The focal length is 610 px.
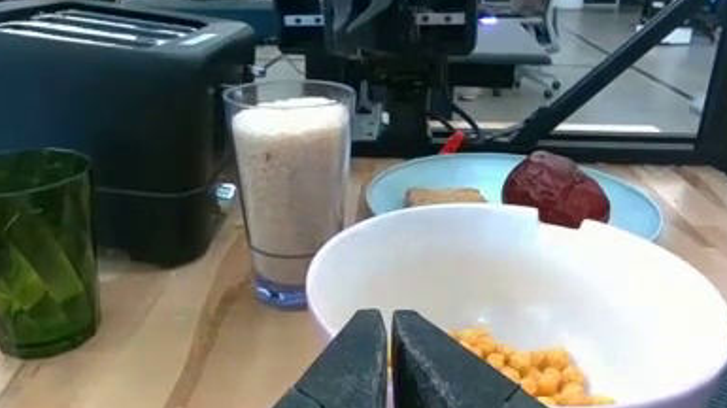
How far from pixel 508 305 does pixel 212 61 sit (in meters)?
0.29

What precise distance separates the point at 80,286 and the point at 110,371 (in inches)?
2.23

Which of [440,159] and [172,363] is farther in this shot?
[440,159]

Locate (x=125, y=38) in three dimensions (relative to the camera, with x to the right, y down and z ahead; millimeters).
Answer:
(-209, -145, 531)

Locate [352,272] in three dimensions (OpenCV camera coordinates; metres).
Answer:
(-0.006, 0.036, 0.321)

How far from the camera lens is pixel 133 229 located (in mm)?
465

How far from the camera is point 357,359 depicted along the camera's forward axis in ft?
0.27

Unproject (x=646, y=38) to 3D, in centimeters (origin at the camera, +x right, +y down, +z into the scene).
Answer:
(32.2, -18.7, 71.9)

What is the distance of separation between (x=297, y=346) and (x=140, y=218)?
169mm

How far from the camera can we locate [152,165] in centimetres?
44.9

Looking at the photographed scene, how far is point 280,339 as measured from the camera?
1.296 feet

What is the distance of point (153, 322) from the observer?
40.9 centimetres

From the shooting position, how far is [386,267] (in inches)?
13.49

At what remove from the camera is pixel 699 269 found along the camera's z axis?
509 mm

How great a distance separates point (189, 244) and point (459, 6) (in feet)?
1.00

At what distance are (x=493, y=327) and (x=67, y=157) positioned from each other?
289 mm

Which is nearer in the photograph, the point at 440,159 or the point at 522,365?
the point at 522,365

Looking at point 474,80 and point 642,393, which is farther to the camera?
point 474,80

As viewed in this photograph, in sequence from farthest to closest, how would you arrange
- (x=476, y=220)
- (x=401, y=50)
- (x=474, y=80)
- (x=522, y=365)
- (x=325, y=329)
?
(x=474, y=80)
(x=401, y=50)
(x=476, y=220)
(x=522, y=365)
(x=325, y=329)

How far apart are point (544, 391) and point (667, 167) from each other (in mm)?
536

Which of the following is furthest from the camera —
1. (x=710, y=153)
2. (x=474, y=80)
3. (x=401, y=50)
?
(x=474, y=80)

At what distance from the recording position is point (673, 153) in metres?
0.76

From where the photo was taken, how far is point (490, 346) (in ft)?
1.10
